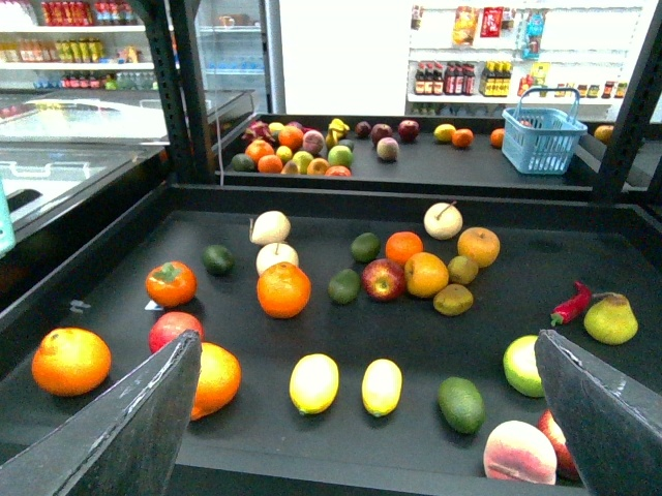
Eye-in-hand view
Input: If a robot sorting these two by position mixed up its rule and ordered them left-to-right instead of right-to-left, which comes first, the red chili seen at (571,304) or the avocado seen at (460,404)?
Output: The avocado
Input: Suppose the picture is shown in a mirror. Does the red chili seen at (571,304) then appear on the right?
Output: No
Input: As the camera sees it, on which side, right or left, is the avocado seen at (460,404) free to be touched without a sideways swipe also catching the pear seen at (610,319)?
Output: Left
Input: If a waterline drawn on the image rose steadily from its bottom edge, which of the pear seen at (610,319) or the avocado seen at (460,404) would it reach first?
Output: The avocado
